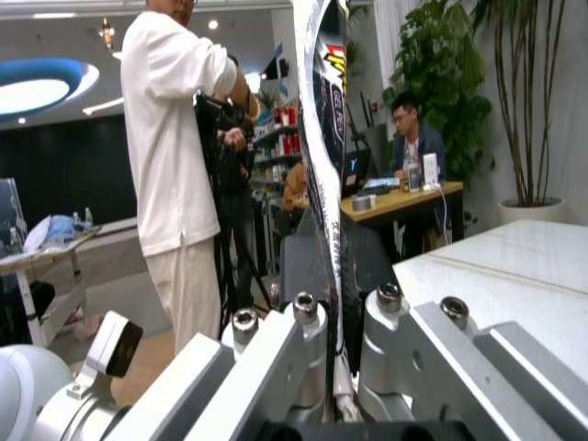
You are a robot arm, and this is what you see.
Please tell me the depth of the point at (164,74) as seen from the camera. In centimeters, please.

~99.2 cm.

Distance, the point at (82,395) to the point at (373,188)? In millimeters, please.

~1872 mm.

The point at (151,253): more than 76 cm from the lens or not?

Yes.

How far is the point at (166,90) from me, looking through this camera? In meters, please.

~1.002 m.

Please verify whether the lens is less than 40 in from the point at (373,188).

No.

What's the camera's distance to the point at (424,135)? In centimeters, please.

~223.8 cm.

